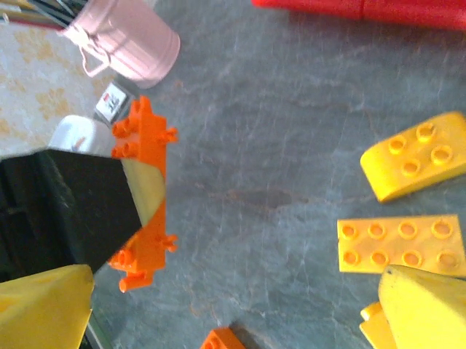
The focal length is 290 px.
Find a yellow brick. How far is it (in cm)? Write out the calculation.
Location: (424, 155)
Edge pixels: (408, 128), (428, 184)
Apparent size = √((428 - 408)² + (184 - 128)²) = 59 px
Real size ≈ 3.5 cm
Distance = focal length × real size / apparent size = 290 × 3.5 / 59 = 17.2 cm
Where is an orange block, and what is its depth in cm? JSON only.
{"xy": [220, 338], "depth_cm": 19.5}
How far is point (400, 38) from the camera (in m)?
0.211
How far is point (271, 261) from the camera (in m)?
0.212
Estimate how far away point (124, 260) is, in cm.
16.2
